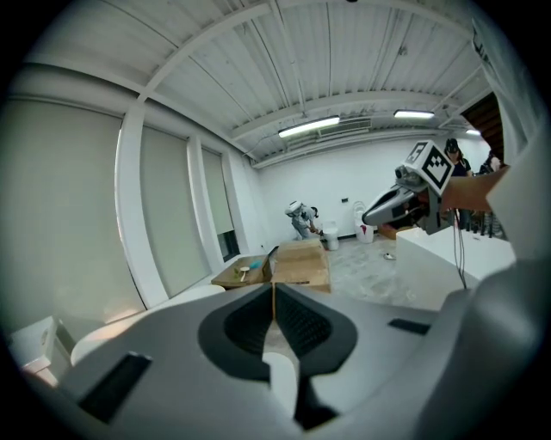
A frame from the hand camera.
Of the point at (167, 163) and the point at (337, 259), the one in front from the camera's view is the point at (167, 163).
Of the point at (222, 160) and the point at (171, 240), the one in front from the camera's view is the point at (171, 240).
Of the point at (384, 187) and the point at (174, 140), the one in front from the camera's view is the point at (174, 140).
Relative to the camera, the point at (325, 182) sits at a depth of 11 feet.
